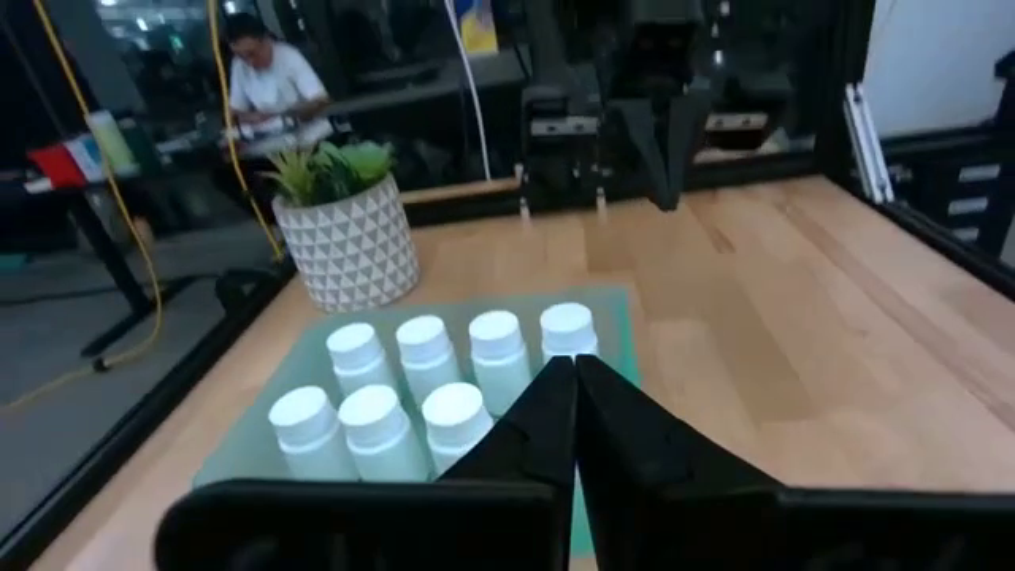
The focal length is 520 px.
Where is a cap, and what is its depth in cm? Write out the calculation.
Position in the image: (495, 332)
Edges: (469, 338), (520, 330)
Span in pixels = √((520 - 469)² + (338 - 330)²) = 52 px
True span ≈ 3.5 cm
Depth = focal length · true span / span in pixels = 520 · 3.5 / 52 = 35.0 cm
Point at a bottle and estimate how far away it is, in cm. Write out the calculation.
Position in the image: (383, 441)
Edges: (351, 452), (411, 427)
Span in pixels = √((411 - 351)² + (452 - 427)²) = 65 px
True span ≈ 3.7 cm
Depth = focal length · true span / span in pixels = 520 · 3.7 / 65 = 29.6 cm
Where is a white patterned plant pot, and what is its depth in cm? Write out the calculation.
Position in the image: (346, 237)
Edges: (295, 261), (408, 229)
Span in pixels = √((408 - 295)² + (261 - 229)²) = 117 px
True span ≈ 12.2 cm
Depth = focal length · true span / span in pixels = 520 · 12.2 / 117 = 54.2 cm
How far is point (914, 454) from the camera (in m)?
0.299
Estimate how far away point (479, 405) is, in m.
0.294
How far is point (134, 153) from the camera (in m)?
1.905
